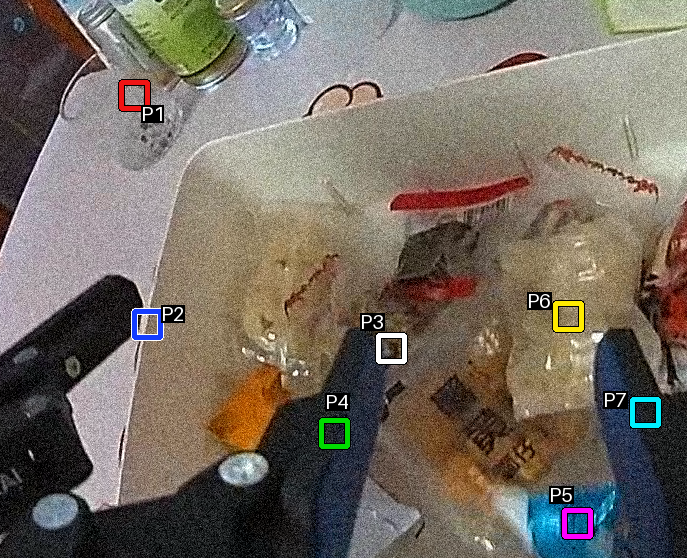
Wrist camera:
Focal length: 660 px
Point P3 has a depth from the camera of 32.4 cm.
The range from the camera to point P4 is 9.8 cm.
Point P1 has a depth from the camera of 57.8 cm.
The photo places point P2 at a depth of 33.6 cm.
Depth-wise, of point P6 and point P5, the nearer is point P5.
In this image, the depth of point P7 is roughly 9.2 cm.
